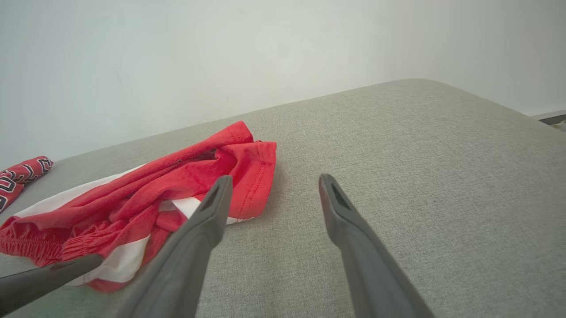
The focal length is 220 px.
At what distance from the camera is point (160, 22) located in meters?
0.524

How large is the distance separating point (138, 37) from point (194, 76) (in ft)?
0.532

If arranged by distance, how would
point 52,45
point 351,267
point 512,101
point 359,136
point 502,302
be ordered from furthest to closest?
point 512,101 > point 52,45 > point 359,136 > point 502,302 > point 351,267

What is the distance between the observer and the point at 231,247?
0.200m

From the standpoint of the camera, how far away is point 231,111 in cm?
64.9

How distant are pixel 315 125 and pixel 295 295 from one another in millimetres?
246

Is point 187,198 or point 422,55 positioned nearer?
point 187,198

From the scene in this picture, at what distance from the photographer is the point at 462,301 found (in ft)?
0.459

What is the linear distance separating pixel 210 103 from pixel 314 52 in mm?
327

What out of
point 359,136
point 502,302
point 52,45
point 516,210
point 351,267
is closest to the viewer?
point 351,267

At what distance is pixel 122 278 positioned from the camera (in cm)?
19.1

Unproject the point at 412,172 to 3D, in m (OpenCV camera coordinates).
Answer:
(0.134, -0.003, 0.224)

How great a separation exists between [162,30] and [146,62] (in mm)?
96

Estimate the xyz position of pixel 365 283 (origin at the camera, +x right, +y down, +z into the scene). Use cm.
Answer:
(2.4, 3.2, 6.3)

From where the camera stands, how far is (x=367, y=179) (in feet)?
0.747

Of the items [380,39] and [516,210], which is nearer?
[516,210]

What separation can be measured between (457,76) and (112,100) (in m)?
1.020

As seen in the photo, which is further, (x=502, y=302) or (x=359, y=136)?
(x=359, y=136)

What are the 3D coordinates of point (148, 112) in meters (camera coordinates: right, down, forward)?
(-0.410, -0.190, 0.641)

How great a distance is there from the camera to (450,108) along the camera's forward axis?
314 mm

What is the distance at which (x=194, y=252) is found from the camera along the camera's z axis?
70 millimetres

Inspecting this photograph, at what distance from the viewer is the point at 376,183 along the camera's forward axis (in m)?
0.222

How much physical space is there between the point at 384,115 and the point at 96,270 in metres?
0.393
